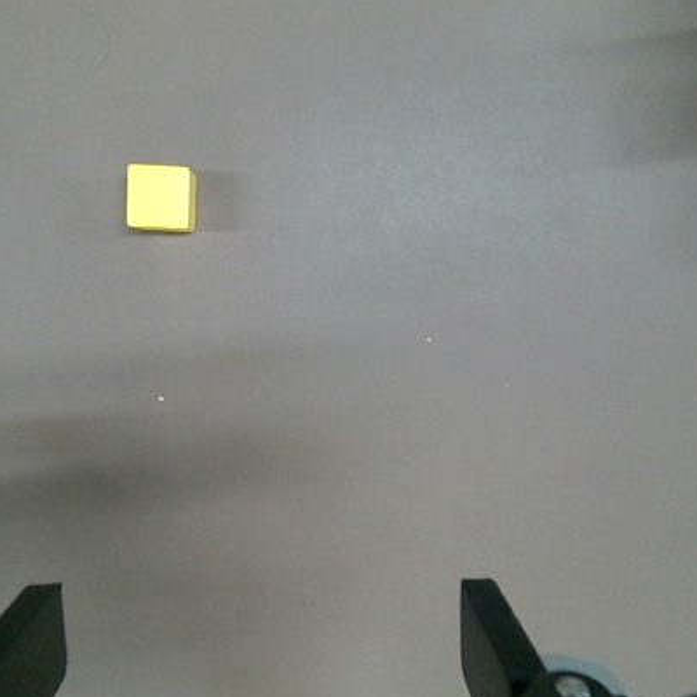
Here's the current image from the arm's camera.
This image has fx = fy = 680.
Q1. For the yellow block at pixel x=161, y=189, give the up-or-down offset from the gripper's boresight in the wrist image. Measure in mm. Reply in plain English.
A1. From the hand camera's perspective, the yellow block at pixel x=161, y=189 is offset from the gripper centerline by 142 millimetres up.

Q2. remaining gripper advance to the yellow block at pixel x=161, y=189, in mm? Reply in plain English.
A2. Counting only the direction the gripper points, the yellow block at pixel x=161, y=189 is ahead of the jaw tips by 396 millimetres.

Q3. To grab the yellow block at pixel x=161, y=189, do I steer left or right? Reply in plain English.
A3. The lateral correction needed for the yellow block at pixel x=161, y=189 is to the left.

